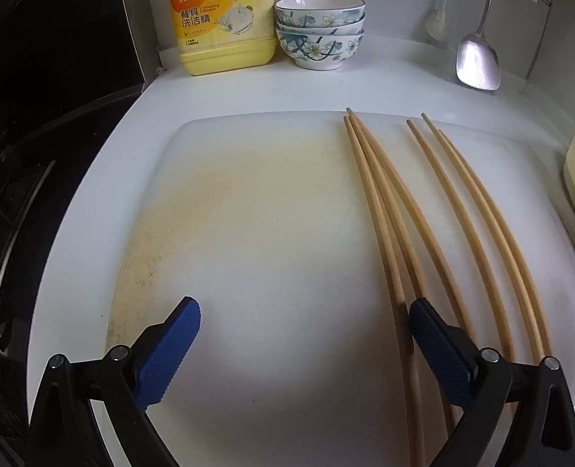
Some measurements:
Find the distance between pixel column 98, row 271 and pixel column 340, row 274. [cm]
It comes to 16.2 cm.
Find the distance between pixel column 313, row 132 and pixel column 216, row 339. [cm]
It comes to 15.7 cm.
Find the distance between pixel column 254, row 194 and pixel column 504, row 227. [cm]
It comes to 17.0 cm.
Pixel column 254, row 194 closer than pixel column 332, row 426?
no
Can you tell how far pixel column 98, row 271 is from the camera, in cm?
I'd estimate 14.5 cm.
Estimate depth: pixel column 216, row 339. [cm]
Around 11.0 cm.
Between pixel column 340, row 274 and pixel column 313, row 132, what's closest to the camera?
Pixel column 340, row 274 is closer to the camera.
